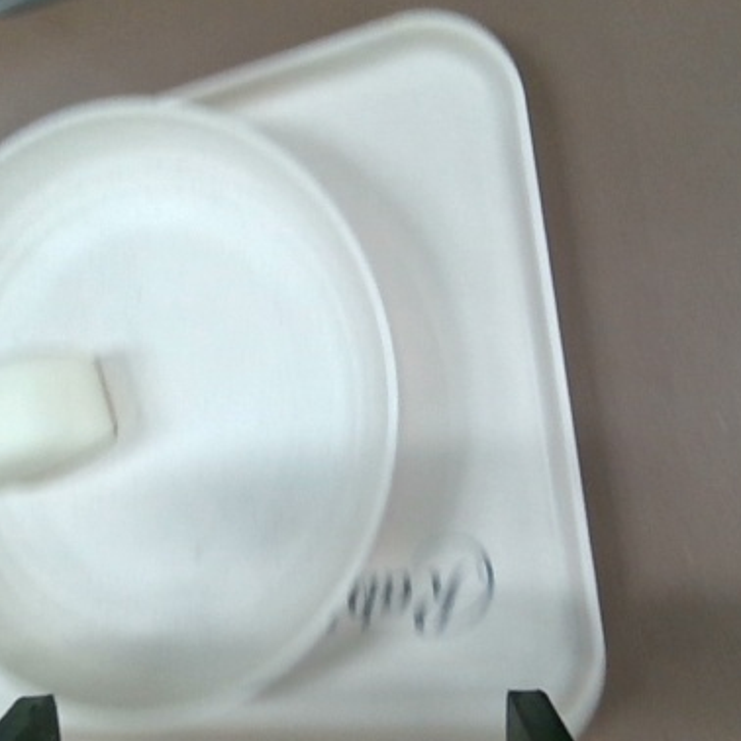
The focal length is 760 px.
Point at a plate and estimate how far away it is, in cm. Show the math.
Location: (144, 236)
Opposite edges: (28, 679), (257, 133)
Size in pixels = √((257 − 28)² + (679 − 133)²) = 592 px
True size ≈ 20.7 cm
Depth = focal length × true size / size in pixels = 760 × 20.7 / 592 = 26.6 cm
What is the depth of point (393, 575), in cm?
23.4
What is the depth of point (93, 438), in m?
0.254
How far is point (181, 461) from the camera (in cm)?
25.9
